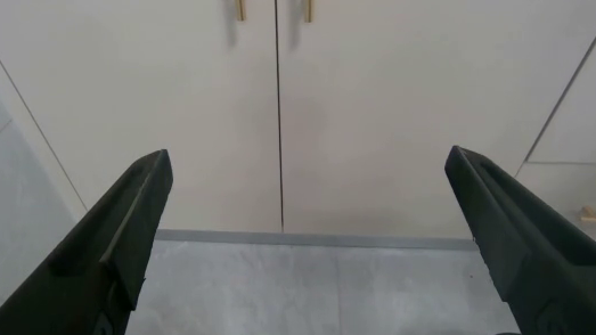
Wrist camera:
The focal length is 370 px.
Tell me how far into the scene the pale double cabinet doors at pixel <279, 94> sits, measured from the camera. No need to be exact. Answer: 55 centimeters
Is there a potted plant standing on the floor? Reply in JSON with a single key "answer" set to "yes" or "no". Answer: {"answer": "no"}
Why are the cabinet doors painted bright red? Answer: The cabinet doors aren't red; they are a pale off-white.
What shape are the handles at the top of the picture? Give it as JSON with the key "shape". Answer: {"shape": "straight vertical bar"}
